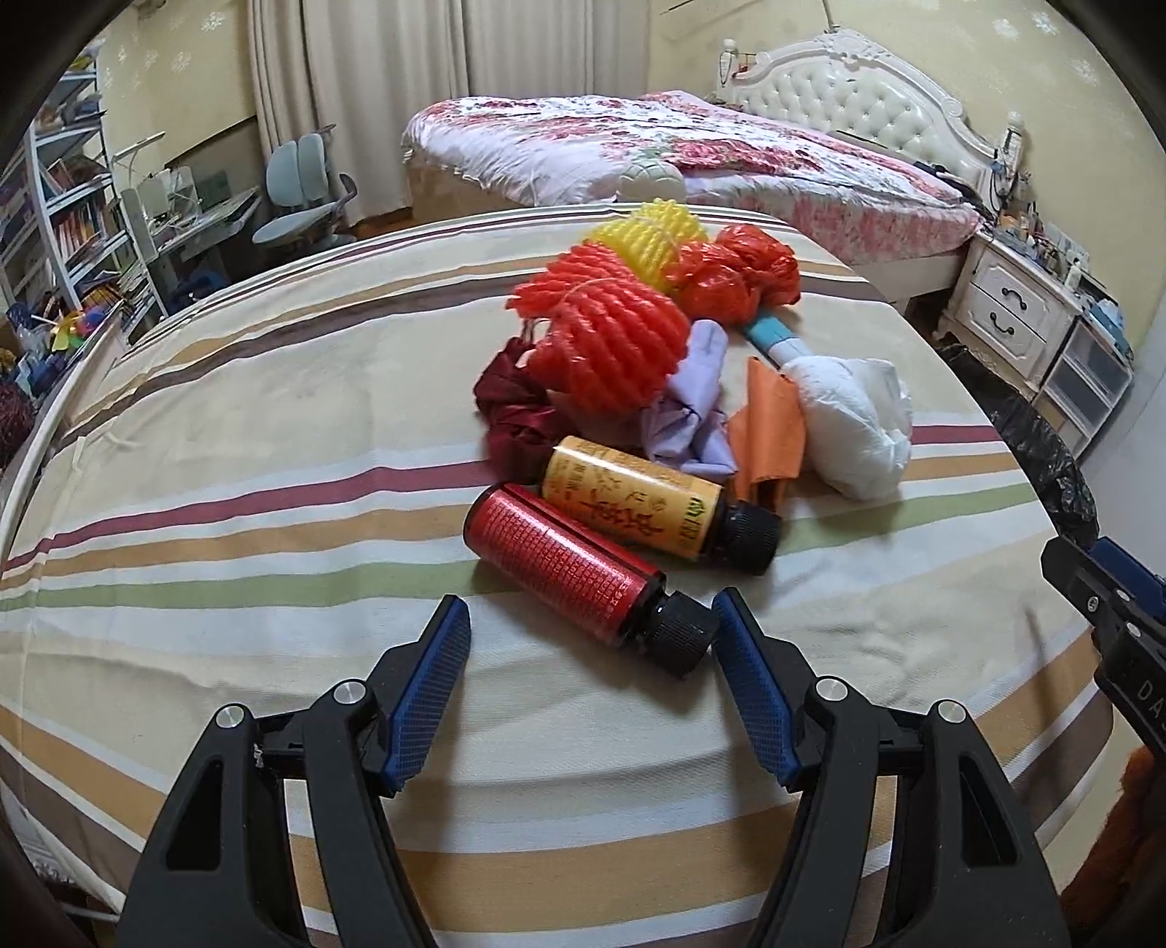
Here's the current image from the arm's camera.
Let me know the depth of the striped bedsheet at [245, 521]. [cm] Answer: That's 14.1cm.
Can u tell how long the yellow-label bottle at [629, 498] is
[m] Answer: Approximately 0.067m.
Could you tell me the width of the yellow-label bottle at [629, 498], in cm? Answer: roughly 2.2cm
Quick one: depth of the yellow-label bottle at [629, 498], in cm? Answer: I'd say 12.0cm.
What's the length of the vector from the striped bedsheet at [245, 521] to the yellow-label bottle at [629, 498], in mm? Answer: I get 151mm.
